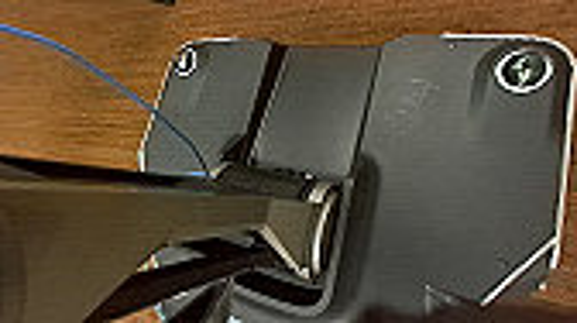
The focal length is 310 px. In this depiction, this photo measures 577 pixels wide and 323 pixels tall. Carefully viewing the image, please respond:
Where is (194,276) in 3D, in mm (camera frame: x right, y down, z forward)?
(-71, 87, 235)

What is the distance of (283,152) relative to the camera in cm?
51.3

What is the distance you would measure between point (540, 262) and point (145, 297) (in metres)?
0.391

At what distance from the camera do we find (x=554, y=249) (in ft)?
1.083

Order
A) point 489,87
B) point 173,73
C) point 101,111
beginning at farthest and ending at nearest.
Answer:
point 101,111, point 173,73, point 489,87

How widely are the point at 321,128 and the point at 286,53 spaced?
177 mm

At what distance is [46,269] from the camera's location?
0.132 meters

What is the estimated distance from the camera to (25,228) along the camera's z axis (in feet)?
0.410

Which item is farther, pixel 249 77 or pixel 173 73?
pixel 173 73

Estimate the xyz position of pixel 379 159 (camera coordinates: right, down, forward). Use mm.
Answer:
(123, -2, 417)

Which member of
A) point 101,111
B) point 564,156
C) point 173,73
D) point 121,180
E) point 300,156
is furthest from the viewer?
point 101,111

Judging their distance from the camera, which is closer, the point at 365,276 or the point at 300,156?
the point at 365,276

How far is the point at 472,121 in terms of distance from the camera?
1.279 ft

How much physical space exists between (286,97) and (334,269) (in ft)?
0.991

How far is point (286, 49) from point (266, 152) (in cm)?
20.5

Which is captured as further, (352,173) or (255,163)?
(255,163)

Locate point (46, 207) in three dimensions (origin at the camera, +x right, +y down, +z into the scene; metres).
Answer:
(-0.103, 0.020, 0.132)

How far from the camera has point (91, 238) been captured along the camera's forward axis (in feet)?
0.464

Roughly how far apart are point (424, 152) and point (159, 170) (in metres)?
0.455

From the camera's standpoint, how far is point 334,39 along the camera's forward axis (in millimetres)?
751

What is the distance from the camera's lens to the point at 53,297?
0.442 ft

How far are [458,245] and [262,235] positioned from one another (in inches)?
9.16

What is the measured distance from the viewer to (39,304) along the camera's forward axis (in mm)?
134
